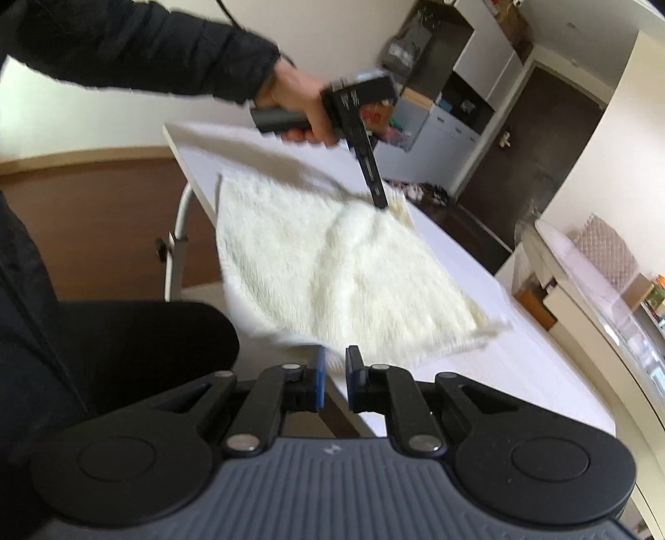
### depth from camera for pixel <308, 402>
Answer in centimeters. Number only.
9.3

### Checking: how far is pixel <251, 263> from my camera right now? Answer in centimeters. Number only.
21.2

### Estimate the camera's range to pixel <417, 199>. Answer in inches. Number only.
104.7

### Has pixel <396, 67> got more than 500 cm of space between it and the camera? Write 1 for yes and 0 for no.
0

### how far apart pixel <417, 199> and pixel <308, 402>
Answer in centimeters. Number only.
278.5

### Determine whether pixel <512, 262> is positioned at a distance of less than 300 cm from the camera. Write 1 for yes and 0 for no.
1

